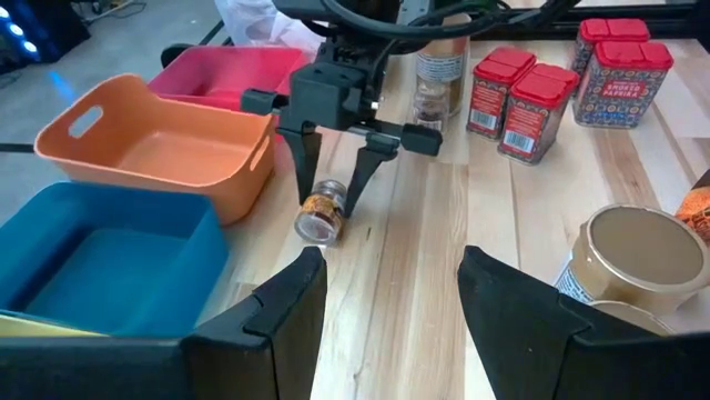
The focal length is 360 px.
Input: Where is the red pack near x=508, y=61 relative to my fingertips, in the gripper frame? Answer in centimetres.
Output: Right: 15 cm, up: 7 cm, forward: 32 cm
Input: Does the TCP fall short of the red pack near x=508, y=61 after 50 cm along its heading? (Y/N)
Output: N
